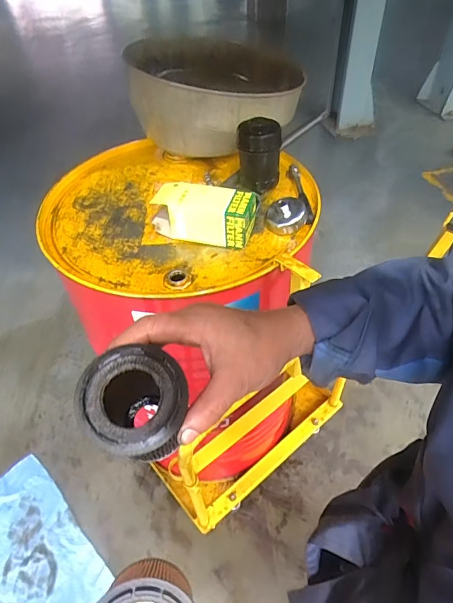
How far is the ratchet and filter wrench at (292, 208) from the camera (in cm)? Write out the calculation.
Edges: (298, 169), (268, 228)
Actual span parallel to the image plane ≈ 13.8 cm
Span in pixels = √((298 − 268)² + (228 − 169)²) = 66 px
Focal length ≈ 410 px
Depth = focal length × actual span / span in pixels = 410 × 13.8 / 66 = 85.7 cm
